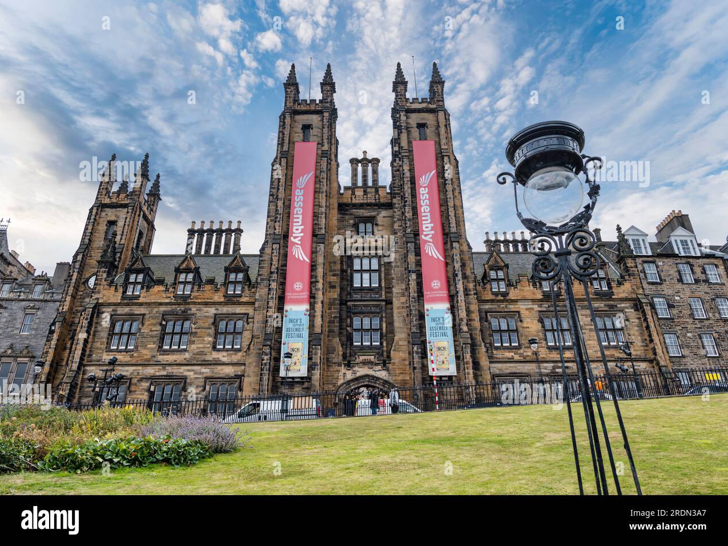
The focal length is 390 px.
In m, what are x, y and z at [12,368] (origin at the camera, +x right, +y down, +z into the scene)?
(-29.12, 7.87, 32.15)

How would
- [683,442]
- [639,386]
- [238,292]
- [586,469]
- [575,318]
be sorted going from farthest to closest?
[238,292] > [639,386] > [683,442] > [586,469] > [575,318]

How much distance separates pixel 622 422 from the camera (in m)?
3.61

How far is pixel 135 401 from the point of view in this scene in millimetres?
25497

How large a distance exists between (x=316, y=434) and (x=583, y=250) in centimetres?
1071

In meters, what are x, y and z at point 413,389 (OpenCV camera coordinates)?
(2.69, 6.28, 20.97)

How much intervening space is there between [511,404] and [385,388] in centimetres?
761

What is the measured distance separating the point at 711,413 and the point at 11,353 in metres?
45.2

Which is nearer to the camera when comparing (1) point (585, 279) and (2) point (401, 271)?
(1) point (585, 279)

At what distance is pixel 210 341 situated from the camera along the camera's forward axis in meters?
28.0

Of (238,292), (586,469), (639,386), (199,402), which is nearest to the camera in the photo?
(586,469)

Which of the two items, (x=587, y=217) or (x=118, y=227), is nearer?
(x=587, y=217)

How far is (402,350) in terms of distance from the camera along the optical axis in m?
26.1

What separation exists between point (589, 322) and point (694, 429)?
19.9m

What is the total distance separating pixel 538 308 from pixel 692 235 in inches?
687

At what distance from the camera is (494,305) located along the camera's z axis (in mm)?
28865

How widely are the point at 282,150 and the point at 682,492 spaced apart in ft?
98.0

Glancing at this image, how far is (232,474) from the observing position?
7391mm

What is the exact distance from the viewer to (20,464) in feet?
27.0

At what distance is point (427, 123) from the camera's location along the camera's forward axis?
31762 mm

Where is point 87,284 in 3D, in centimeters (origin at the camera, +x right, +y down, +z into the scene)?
(-2250, 94, 3157)
